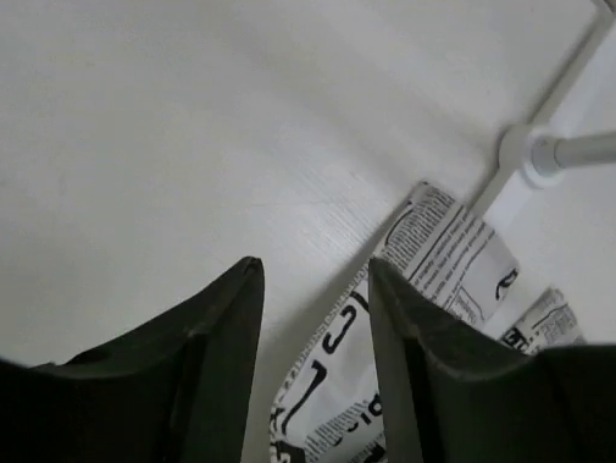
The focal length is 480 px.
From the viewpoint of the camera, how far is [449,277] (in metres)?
0.359

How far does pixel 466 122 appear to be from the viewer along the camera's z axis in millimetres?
369

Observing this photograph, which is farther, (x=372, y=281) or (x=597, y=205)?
(x=597, y=205)

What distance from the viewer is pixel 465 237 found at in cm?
36.1

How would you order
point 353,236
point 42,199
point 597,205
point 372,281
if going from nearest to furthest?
point 372,281, point 42,199, point 353,236, point 597,205

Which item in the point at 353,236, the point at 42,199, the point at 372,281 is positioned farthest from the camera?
the point at 353,236

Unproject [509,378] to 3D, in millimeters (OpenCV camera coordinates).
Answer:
(17, 12, 40)

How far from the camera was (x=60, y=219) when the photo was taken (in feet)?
0.962

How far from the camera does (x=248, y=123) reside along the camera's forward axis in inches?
12.69

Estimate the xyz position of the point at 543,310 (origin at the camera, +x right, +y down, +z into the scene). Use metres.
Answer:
(0.201, 0.068, 0.397)

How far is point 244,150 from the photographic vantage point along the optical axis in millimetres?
322

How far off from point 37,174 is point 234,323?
0.240 m

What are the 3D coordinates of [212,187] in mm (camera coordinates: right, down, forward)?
(-62, -29, 318)

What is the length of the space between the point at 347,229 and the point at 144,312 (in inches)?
5.78

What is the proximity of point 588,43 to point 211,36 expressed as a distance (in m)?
0.325

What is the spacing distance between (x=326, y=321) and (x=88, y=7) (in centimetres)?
24.8

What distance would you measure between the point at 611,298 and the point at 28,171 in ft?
1.561

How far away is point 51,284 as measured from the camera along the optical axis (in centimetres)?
29.4

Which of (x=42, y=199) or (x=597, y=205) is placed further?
(x=597, y=205)

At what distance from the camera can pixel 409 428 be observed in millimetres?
71

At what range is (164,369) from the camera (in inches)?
2.62

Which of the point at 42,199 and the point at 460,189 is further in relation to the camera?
the point at 460,189

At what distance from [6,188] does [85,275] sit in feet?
0.220
